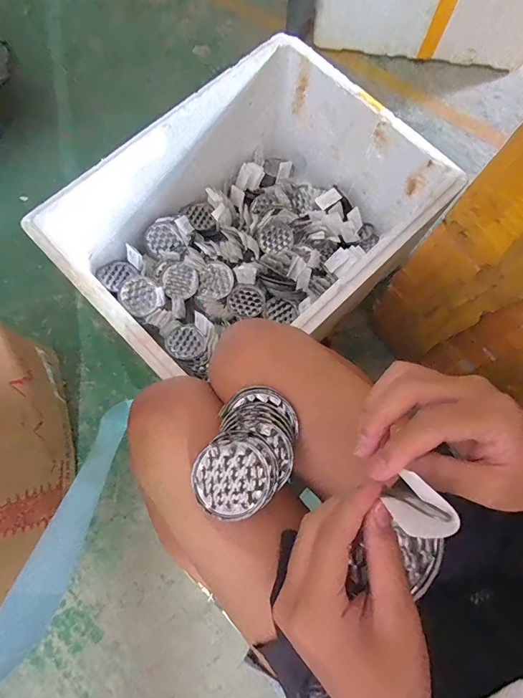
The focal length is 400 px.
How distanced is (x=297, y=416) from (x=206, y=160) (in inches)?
23.90

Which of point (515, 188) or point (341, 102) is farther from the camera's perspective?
point (341, 102)

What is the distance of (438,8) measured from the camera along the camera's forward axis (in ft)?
3.218

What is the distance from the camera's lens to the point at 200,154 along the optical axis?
789mm

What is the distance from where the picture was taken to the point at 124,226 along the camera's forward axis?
76.4cm

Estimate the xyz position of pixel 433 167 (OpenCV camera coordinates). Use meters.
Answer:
(0.291, -0.307, 0.685)

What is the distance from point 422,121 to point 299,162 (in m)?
0.391

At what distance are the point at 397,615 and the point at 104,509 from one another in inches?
27.63

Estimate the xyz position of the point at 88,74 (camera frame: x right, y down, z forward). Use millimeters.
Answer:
(-465, -736, 1087)

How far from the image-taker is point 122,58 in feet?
3.617

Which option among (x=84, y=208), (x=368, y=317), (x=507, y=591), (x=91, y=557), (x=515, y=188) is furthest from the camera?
(x=368, y=317)

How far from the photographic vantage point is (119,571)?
767 mm

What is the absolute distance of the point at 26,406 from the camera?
59.8cm

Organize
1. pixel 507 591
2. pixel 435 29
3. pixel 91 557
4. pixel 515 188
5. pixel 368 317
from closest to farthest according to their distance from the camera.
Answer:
pixel 507 591 < pixel 515 188 < pixel 91 557 < pixel 368 317 < pixel 435 29

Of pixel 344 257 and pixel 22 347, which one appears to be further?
pixel 344 257

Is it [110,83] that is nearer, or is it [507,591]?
[507,591]

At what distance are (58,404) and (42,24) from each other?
107.1 cm

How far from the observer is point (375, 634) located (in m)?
0.218

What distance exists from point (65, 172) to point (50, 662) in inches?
40.68

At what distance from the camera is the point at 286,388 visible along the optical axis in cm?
43.0

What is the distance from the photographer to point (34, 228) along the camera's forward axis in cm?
62.1

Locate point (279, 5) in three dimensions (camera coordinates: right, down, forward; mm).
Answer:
(53, -1005, 1184)

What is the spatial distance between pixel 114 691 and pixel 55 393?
53.8 cm
